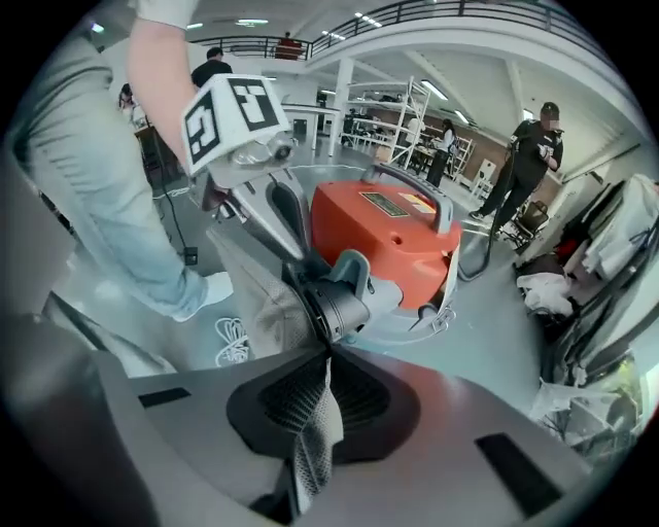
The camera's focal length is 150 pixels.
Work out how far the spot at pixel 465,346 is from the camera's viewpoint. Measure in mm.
500 millimetres or so.

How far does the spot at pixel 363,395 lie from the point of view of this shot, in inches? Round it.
Around 3 inches.

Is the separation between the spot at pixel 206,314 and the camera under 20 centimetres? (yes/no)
No.

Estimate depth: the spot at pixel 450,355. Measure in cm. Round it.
Depth: 48 centimetres.

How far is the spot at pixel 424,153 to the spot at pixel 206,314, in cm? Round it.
It's about 429 centimetres.

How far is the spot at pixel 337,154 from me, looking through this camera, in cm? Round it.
The depth is 227 centimetres.

